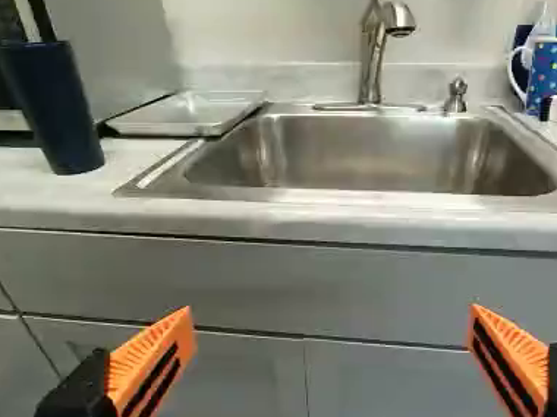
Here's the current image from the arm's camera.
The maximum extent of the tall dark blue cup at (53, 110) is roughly 158 mm.
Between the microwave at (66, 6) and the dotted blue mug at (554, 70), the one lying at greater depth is the dotted blue mug.
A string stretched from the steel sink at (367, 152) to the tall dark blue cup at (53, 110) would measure 535 mm.
